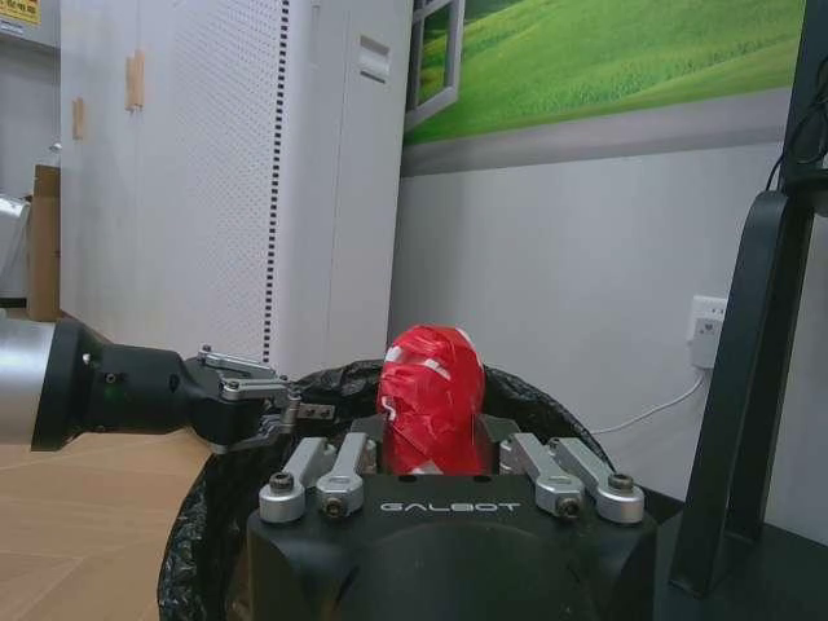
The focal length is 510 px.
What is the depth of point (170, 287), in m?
1.245
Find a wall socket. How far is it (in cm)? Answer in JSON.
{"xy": [708, 311], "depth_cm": 87.2}
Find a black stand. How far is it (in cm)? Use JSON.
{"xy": [722, 523], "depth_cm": 60.4}
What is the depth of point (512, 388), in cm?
32.0
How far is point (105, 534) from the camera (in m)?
0.790
